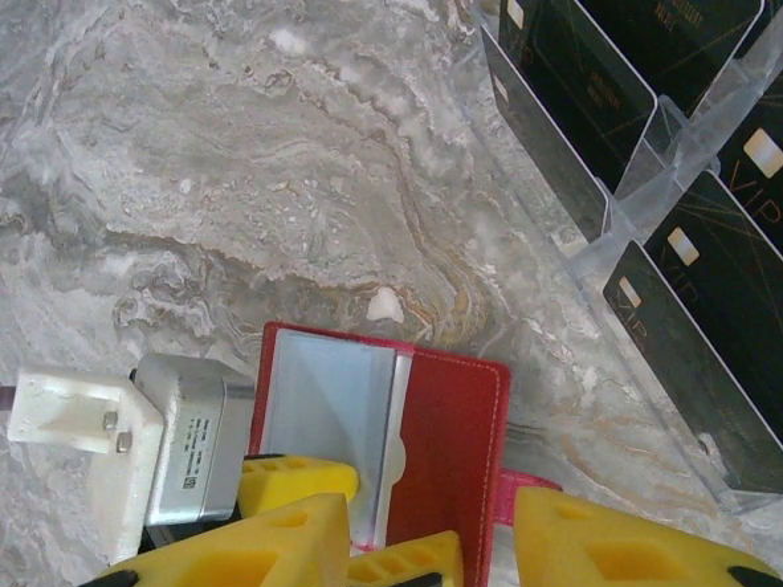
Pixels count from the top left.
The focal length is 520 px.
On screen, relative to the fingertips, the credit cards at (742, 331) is higher.
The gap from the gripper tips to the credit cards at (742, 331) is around 111 mm.
